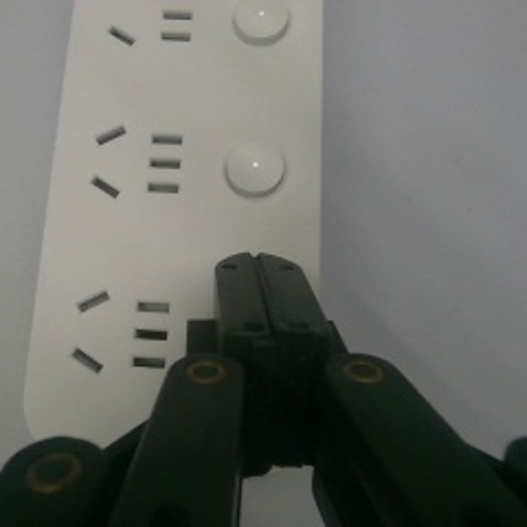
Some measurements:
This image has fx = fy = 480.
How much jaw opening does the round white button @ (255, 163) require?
1.3 cm
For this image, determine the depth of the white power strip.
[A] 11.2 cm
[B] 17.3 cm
[A] 11.2 cm
